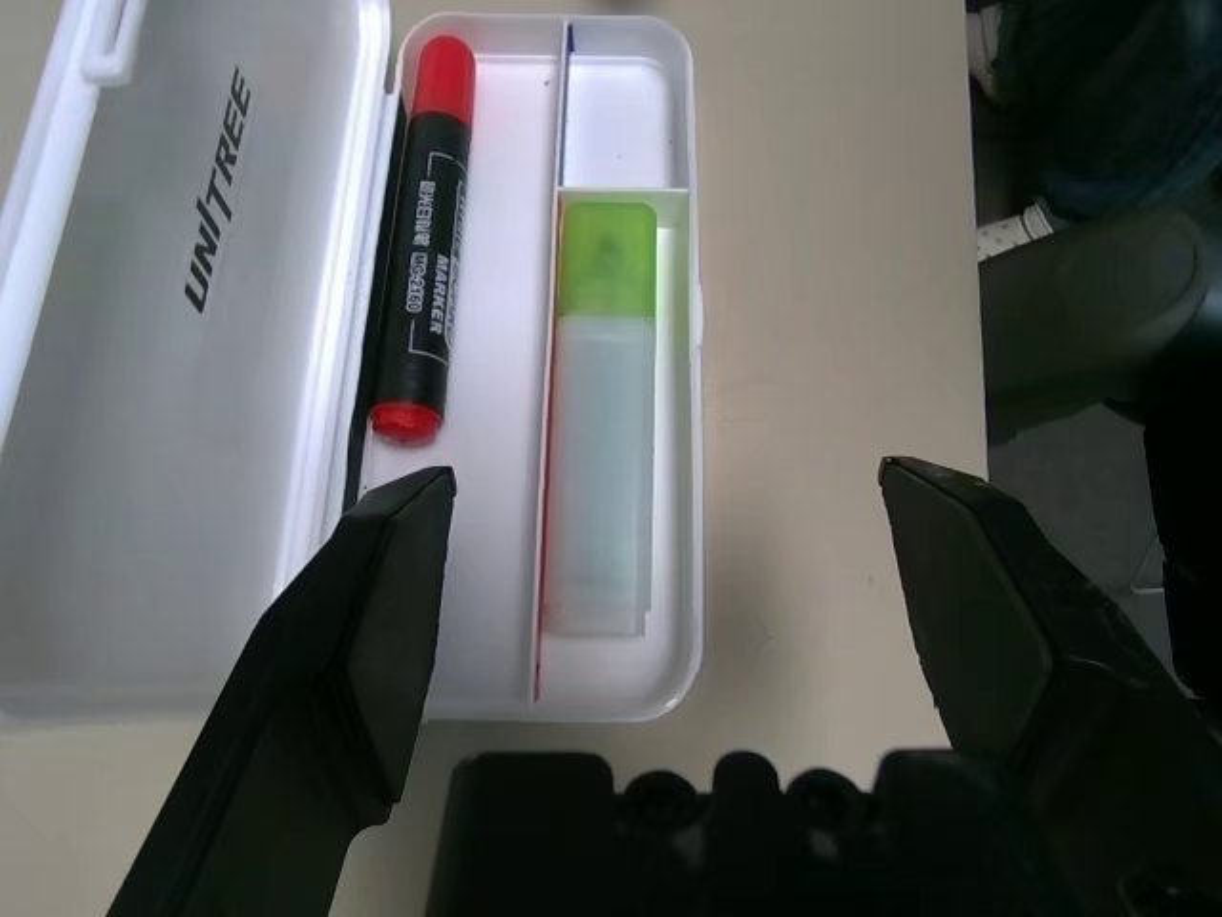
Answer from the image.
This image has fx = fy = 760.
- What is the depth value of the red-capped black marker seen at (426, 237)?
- 19.3 centimetres or so.
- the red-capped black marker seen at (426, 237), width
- I'd estimate 1.7 centimetres.
